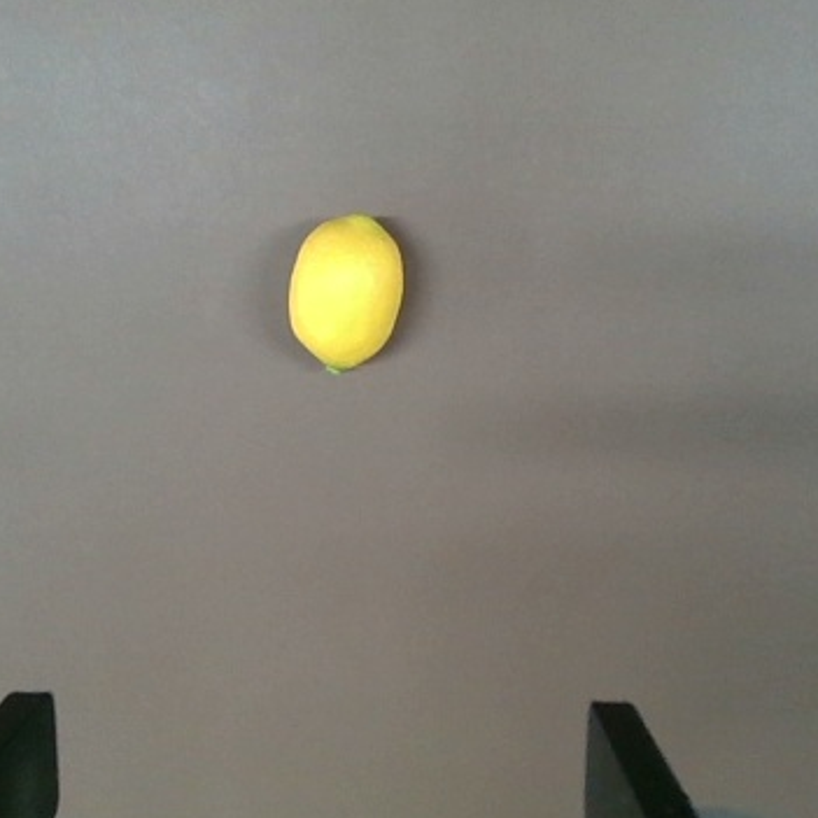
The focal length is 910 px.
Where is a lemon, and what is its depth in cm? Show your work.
Position in the image: (343, 292)
Edge pixels: (346, 215), (346, 369)
Apparent size = 369 - 215 = 154 px
Real size: about 8.5 cm
Distance = focal length * real size / apparent size = 910 * 8.5 / 154 = 50.2 cm
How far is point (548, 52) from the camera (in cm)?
50.7
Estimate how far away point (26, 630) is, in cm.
60.5
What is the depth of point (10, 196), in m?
0.54
